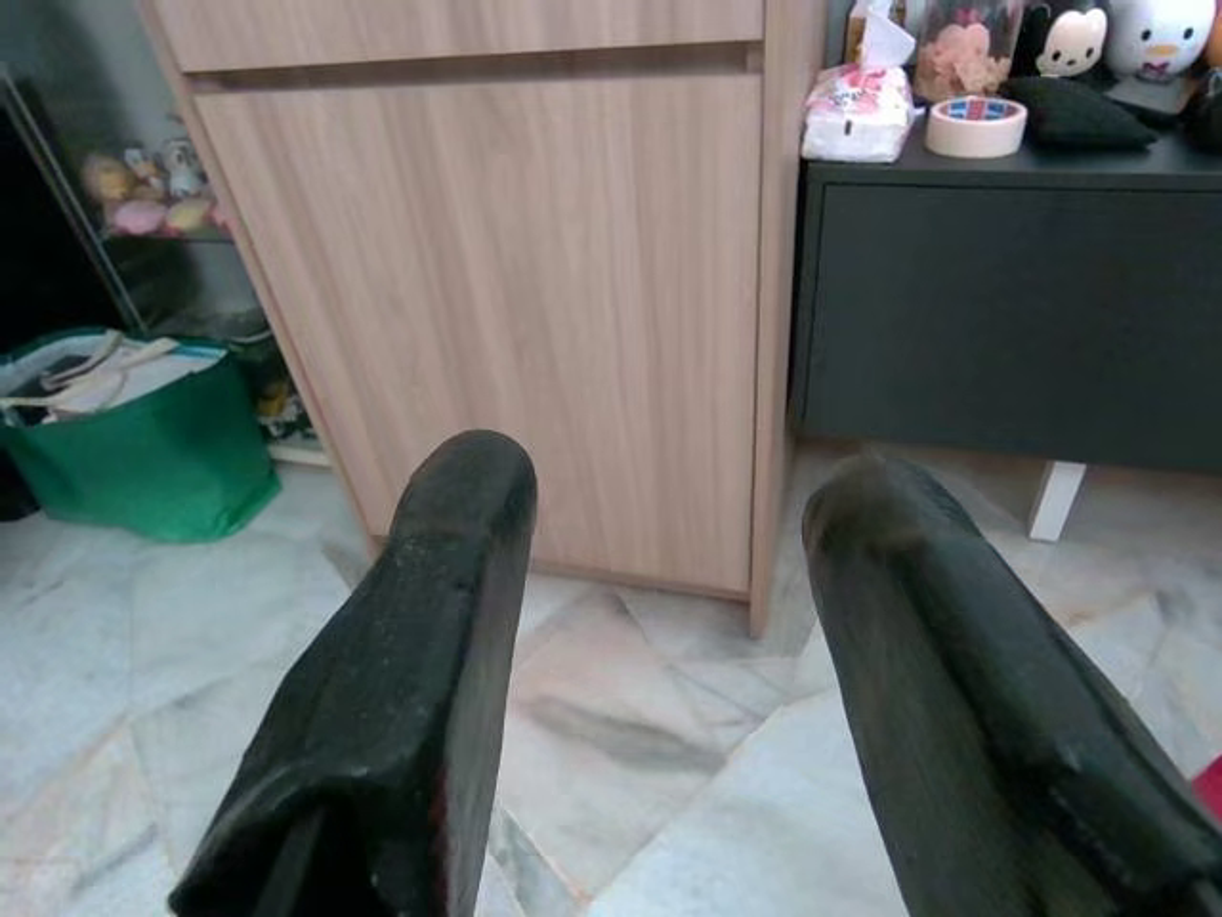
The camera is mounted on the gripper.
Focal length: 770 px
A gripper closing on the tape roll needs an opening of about 3.5 inches.
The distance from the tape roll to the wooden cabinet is 18.5 inches.
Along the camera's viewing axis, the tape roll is 28.8 inches out.
